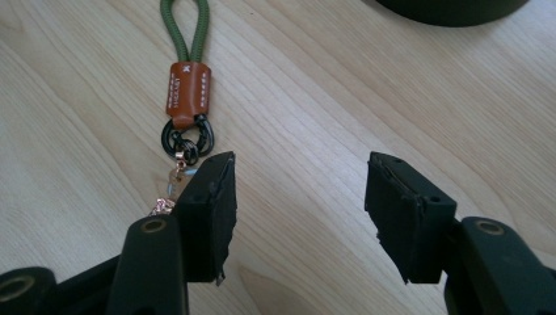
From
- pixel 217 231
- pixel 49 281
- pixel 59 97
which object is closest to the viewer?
pixel 49 281

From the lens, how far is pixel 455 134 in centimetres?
17.1

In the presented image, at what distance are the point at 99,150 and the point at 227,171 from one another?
127 millimetres

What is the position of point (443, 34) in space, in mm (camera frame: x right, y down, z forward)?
(109, -80, 185)

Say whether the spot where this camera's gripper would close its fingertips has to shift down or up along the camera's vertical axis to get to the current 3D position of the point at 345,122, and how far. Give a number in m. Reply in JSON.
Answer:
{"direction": "up", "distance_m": 0.028}

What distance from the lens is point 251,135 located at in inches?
6.81

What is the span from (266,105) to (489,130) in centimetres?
13.6

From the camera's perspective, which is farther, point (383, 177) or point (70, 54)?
point (70, 54)

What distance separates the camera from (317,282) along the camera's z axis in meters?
0.155

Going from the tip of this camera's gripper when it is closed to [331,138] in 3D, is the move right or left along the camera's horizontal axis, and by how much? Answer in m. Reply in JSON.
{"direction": "right", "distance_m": 0.023}

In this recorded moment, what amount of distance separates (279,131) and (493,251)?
0.128 m

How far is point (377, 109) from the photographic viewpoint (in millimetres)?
175

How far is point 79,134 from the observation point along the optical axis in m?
0.175

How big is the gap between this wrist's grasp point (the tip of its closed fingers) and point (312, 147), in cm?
6.1

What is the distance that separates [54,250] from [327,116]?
177mm

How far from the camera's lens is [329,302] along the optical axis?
6.03 inches

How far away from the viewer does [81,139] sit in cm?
17.5

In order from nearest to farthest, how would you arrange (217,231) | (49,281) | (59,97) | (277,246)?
(49,281)
(217,231)
(277,246)
(59,97)

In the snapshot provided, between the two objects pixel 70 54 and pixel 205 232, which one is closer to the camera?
pixel 205 232

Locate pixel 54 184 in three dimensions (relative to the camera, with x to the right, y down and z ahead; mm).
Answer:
(-134, 16, 169)

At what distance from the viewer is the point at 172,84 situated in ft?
0.557

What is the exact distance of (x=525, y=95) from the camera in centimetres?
17.6

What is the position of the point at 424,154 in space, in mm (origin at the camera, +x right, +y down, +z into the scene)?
(87, -2, 169)

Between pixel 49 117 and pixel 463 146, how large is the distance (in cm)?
25.6

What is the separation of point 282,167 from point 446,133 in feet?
0.332

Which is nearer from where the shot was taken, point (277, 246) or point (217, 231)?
point (217, 231)

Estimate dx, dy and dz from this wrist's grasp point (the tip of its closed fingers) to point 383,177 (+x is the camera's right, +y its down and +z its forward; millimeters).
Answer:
(23, 0, -26)
